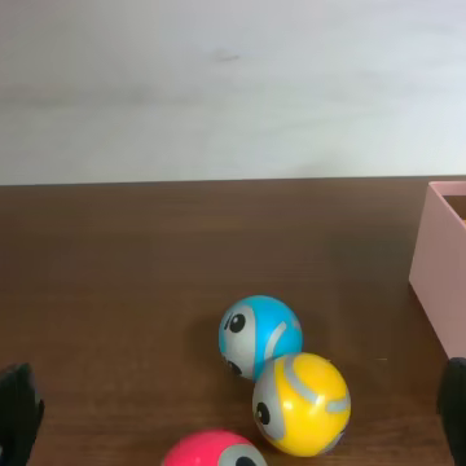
Prompt: In this photo, with respect to the red ball at (211, 447), does the yellow ball at (300, 392) appear left or right?
Response: Right

Prompt: Tell me the move, in the camera's own directions (left/right, up/down, forward/back), that brings the yellow ball at (300, 392) to where the blue ball at (260, 332) is.
Response: 2.0 centimeters left, 2.3 centimeters up, 4.5 centimeters forward

Prompt: up or down in the image to move the gripper away from the red ball at (211, 447)?
Response: Up

